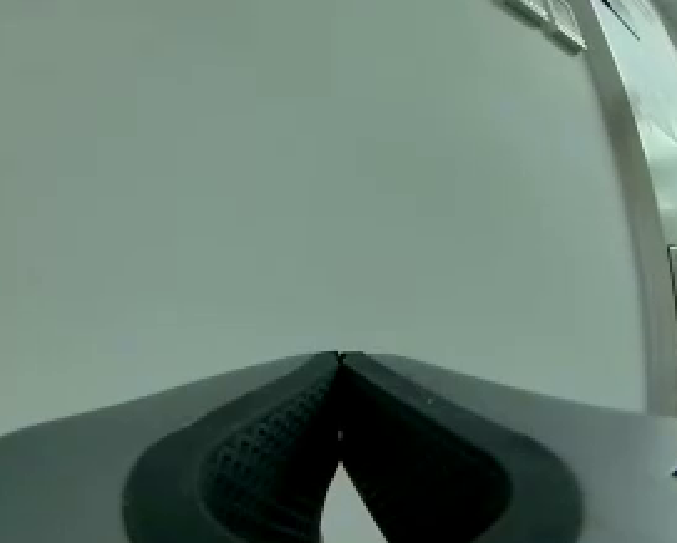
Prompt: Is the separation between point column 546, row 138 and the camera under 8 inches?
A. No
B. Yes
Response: A. No

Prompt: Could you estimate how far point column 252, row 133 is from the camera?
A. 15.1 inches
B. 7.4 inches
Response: B. 7.4 inches

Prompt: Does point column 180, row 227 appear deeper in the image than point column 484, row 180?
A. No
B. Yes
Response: A. No

